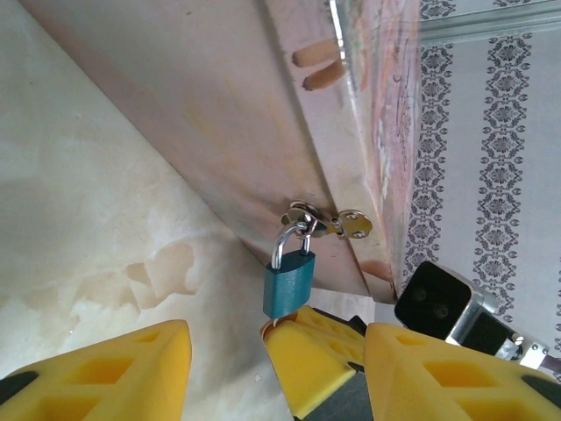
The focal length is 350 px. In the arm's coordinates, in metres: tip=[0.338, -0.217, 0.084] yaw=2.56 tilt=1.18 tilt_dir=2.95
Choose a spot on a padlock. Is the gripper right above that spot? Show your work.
Padlock: pixel (289, 272)
Going straight down, the gripper lands at: (98, 301)
Offset right in the picture ≈ 0.047 m
Offset up in the picture ≈ 0.006 m
Picture right, in the arm's axes = (cos(yaw), sin(yaw)) = (cos(2.56), sin(2.56)) = (-0.836, 0.549)
Picture up, in the arm's axes = (-sin(yaw), cos(yaw)) = (-0.549, -0.836)
Move = offset right × picture right + offset up × picture up = 0.047 × (-0.836, 0.549) + 0.006 × (-0.549, -0.836) = (-0.043, 0.021) m
New position = tip + move = (0.338, -0.217) + (-0.043, 0.021) = (0.295, -0.196) m
Length of the move = √((-0.043)² + 0.021²) = 0.048 m
Lined up (within 0.02 m)? 0.048 ≥ 0.02, so no
